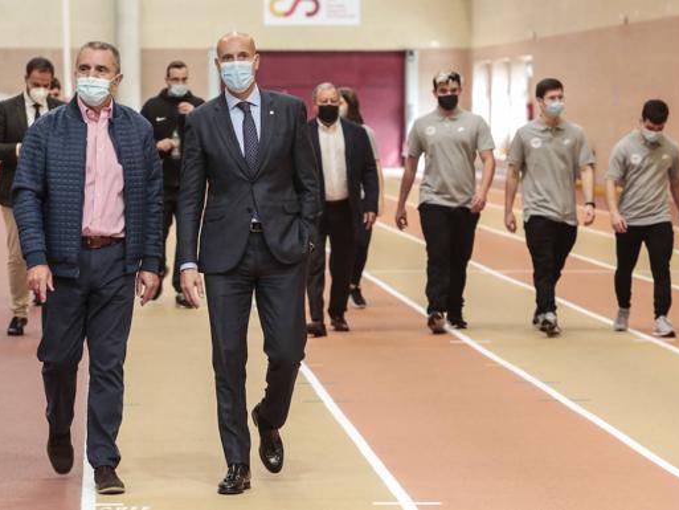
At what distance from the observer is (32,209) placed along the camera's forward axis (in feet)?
22.1

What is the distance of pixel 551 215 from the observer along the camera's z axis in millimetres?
11815

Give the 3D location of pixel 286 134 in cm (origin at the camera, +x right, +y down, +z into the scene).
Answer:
(-23, -53, 692)

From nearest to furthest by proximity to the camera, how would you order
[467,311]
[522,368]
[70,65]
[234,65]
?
[234,65] → [522,368] → [467,311] → [70,65]

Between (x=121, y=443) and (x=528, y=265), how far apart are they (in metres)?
10.0

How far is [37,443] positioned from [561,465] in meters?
2.66

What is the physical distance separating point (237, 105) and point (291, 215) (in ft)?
1.79

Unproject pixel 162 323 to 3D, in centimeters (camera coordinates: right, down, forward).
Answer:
(-143, 55, 1256)

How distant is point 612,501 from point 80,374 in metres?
4.54

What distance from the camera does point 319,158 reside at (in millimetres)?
11476

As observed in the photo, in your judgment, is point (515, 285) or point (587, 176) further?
point (515, 285)

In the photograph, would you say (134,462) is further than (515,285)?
No

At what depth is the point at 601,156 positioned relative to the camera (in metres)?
32.2

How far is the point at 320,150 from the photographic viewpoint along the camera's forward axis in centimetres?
1181

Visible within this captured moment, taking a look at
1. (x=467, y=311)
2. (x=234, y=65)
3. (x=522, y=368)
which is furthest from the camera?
(x=467, y=311)

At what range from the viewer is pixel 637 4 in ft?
98.0

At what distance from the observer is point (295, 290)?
6.97 m

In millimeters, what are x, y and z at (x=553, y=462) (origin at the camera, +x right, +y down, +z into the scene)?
(1033, 1001, 7547)

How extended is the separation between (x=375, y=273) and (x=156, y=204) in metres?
9.75

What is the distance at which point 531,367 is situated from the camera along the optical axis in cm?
1043

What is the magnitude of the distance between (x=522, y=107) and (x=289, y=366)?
31817 millimetres

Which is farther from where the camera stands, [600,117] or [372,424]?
[600,117]

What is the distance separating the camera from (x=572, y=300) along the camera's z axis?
1422cm
